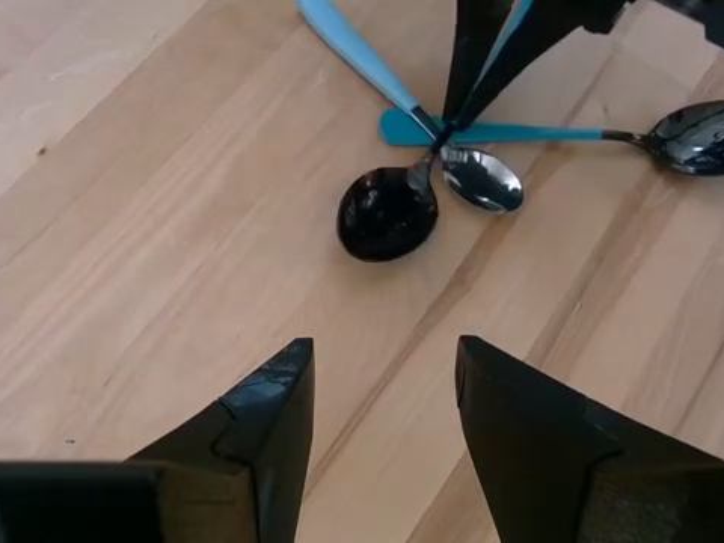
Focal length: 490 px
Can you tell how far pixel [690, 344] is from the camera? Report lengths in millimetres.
233 millimetres
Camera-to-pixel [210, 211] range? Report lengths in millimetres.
223 millimetres
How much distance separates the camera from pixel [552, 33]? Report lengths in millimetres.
199 millimetres
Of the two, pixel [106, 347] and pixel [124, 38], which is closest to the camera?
Pixel [106, 347]
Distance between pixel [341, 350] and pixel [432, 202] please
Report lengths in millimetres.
77 millimetres
